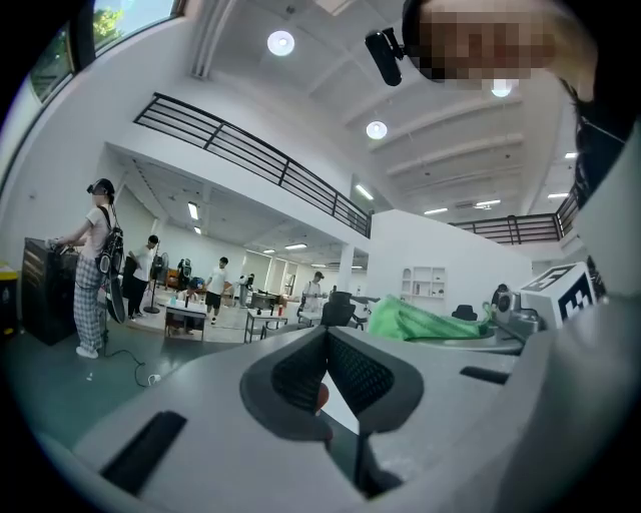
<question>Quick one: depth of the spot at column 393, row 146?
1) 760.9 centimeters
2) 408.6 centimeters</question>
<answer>2</answer>
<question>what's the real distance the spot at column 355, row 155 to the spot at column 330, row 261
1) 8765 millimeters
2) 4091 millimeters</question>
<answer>2</answer>
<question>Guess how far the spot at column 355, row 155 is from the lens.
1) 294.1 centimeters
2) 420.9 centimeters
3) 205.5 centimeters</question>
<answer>2</answer>
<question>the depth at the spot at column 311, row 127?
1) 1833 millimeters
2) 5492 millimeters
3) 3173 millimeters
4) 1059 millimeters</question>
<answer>3</answer>
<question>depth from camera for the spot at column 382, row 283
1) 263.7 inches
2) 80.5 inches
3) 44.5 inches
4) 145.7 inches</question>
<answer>4</answer>
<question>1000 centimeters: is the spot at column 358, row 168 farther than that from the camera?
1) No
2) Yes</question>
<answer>1</answer>
